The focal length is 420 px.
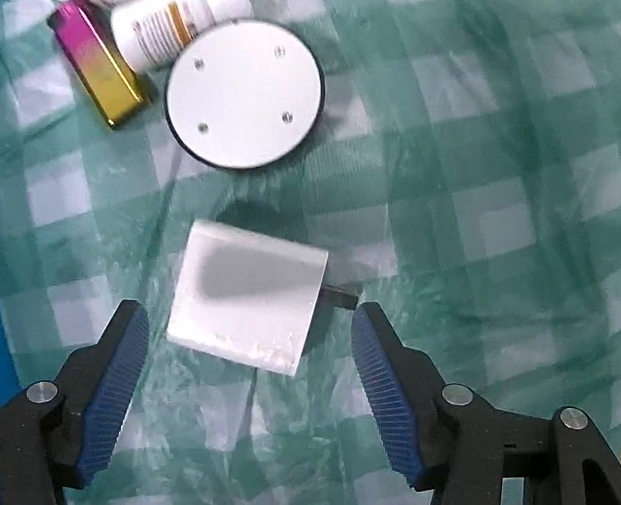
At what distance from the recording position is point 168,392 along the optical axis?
0.18 m

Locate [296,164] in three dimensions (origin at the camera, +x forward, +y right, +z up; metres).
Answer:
(0.173, -0.006, 0.036)

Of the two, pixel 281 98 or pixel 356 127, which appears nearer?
pixel 281 98

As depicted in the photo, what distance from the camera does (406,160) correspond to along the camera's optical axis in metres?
0.17

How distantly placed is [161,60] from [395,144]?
104 mm

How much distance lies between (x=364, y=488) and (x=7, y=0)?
329 millimetres

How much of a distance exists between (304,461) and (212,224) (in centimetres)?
11.5

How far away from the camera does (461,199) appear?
172 millimetres

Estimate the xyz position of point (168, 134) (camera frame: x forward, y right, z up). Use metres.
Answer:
(0.173, -0.062, 0.051)

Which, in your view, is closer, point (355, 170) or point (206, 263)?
point (206, 263)

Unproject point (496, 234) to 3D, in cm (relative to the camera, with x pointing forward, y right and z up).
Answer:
(17.3, 8.1, 0.6)

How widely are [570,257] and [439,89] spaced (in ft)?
0.32

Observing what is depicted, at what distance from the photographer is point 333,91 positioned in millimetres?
171

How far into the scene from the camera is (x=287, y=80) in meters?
0.14

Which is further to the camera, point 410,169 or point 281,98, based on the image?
point 410,169

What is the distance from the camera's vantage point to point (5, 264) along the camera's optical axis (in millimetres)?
176

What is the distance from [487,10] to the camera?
0.17m

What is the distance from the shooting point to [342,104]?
171 millimetres

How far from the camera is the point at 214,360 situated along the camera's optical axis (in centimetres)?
17.6

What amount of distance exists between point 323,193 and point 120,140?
9.4 centimetres

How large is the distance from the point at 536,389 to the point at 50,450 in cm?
19.4
